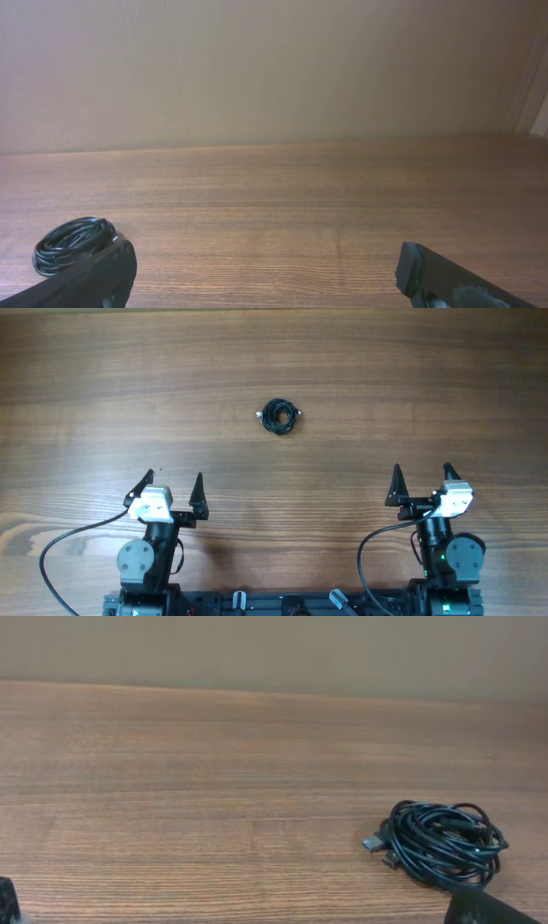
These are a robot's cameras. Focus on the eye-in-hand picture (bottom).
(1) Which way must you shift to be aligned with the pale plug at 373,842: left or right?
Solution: Right.
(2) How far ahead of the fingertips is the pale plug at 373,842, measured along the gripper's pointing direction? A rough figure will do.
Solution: Roughly 228 millimeters.
